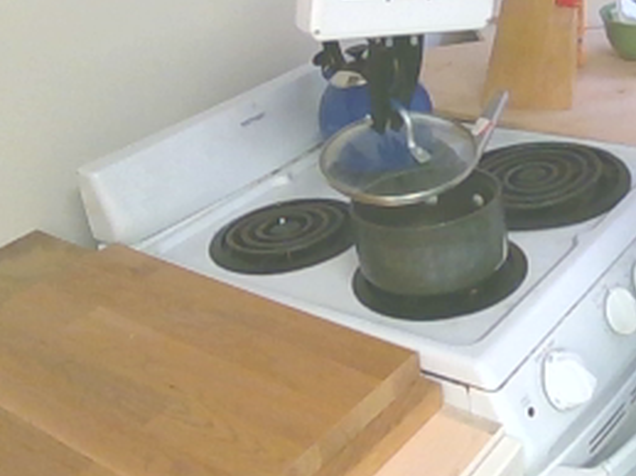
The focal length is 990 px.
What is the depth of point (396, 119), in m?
0.968
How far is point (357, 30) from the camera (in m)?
0.902
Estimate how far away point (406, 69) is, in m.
0.952
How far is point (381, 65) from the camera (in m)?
0.936
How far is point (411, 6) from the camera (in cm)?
92.5
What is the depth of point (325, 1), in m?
0.876
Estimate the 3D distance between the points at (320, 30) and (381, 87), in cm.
9.4
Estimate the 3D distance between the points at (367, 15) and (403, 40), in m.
0.053
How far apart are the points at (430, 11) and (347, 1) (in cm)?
9.0
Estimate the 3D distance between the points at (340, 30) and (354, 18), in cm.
1.8
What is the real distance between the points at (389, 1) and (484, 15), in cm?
11.1
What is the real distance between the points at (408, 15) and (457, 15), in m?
0.056
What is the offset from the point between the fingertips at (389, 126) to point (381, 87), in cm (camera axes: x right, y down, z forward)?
-0.6, -3.7, -3.0
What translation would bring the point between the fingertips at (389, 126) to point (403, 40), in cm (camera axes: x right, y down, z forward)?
1.5, -8.1, -3.6
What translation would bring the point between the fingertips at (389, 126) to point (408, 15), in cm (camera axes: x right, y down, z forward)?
2.0, -10.2, -4.9
